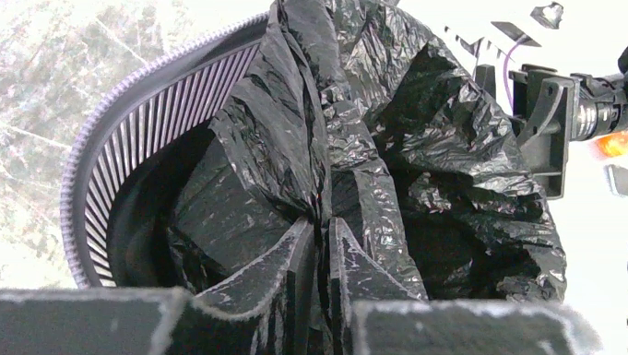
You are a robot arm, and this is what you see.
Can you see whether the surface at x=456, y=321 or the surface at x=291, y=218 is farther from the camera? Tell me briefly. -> The surface at x=291, y=218 is more distant.
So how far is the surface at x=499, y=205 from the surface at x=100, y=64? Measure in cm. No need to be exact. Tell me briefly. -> Somewhere around 44 cm.
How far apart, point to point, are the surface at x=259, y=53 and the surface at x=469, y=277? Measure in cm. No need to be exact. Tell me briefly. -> It's about 23 cm.
